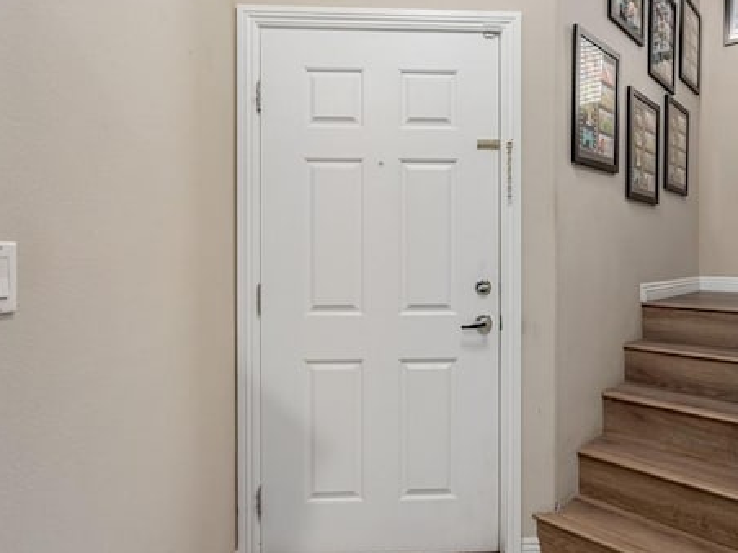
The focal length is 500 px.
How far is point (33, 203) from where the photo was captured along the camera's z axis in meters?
0.99

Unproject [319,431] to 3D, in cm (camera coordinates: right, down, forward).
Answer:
(-18, 59, 197)

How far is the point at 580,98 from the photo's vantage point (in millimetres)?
1949

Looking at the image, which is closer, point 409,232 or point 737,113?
point 409,232

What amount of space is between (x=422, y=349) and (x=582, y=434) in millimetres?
817

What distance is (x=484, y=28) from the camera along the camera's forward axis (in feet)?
6.00

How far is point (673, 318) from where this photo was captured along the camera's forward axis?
2.40 meters

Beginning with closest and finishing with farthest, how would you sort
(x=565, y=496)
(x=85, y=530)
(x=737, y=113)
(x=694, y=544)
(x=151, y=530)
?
(x=85, y=530)
(x=151, y=530)
(x=694, y=544)
(x=565, y=496)
(x=737, y=113)

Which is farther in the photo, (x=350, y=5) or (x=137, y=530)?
(x=350, y=5)

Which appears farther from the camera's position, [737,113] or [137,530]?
[737,113]

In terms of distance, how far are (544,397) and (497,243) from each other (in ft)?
2.06

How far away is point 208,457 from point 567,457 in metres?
1.36

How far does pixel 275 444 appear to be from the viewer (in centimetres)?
197

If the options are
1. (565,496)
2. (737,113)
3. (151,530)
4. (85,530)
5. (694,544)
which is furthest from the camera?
(737,113)

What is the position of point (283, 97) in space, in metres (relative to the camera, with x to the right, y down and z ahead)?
(-0.31, -0.68, 1.90)

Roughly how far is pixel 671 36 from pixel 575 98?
1.54m

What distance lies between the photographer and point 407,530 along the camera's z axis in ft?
6.46

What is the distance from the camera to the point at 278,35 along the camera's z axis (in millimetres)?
1880

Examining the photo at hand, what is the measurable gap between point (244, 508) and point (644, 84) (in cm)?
278

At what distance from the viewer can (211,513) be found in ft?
5.89

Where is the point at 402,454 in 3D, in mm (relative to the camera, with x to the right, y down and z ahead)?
(138, 683, 1961)

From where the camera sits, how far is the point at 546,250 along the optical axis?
1.89m

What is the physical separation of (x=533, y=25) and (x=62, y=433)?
1931 mm
